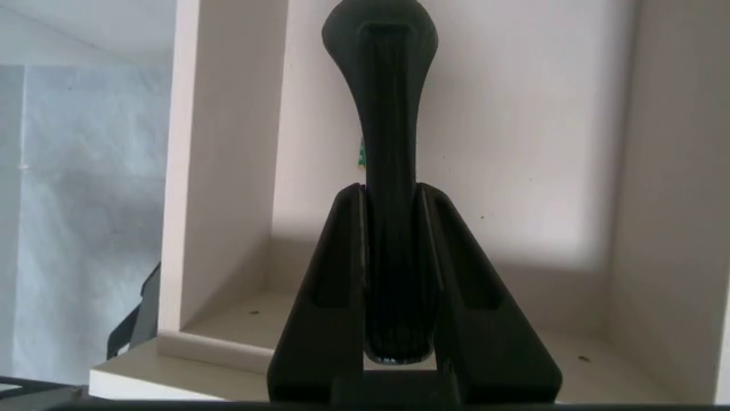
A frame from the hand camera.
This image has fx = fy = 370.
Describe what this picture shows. A black gripper and a long dark object with a rounded end are seen over an open, nearly empty white drawer or box, with a pale grey floor to the left.
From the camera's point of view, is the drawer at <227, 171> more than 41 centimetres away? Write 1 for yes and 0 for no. 0
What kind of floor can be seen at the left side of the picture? It is a pale grey floor that looks like smooth tile with a marbled pattern.
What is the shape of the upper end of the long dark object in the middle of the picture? Its upper end is rounded and wider than the narrow part below it.
